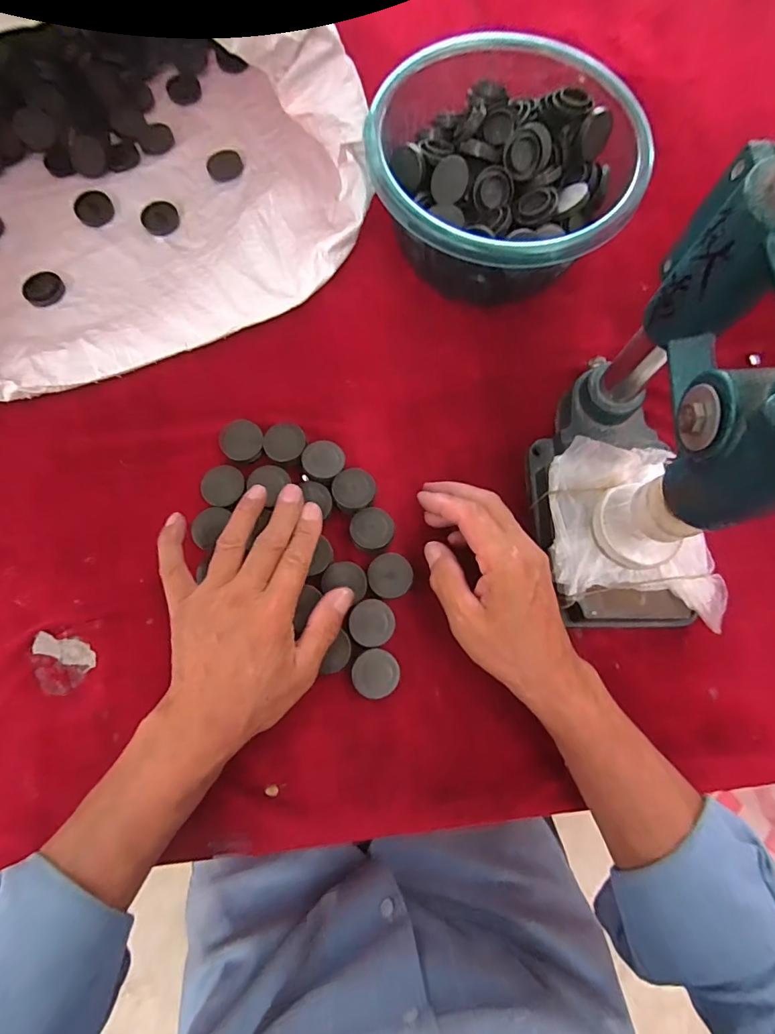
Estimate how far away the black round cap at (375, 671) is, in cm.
33.4
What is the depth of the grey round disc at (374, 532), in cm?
36.2
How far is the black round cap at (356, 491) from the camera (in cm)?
37.0
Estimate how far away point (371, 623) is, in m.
0.334
